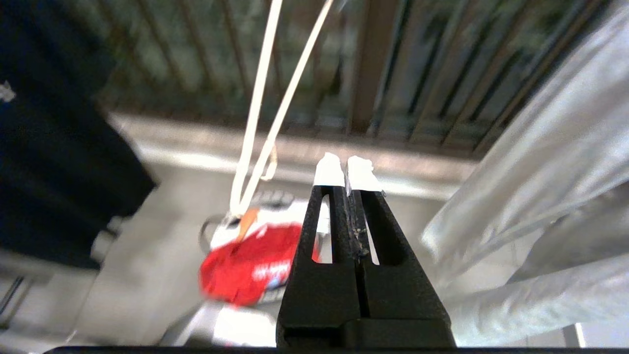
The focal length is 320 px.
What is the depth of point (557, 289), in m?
0.46
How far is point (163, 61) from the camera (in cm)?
111.4
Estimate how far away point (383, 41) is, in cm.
90.2
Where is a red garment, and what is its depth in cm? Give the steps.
Location: (247, 264)
Edges: (243, 240), (265, 289)
Span in the image = sqrt((265 - 243)^2 + (289 - 240)^2) = 54 px
Physical span: about 17.4 cm
Distance = focal length * physical span / span in the image = 320 * 17.4 / 54 = 103.1 cm
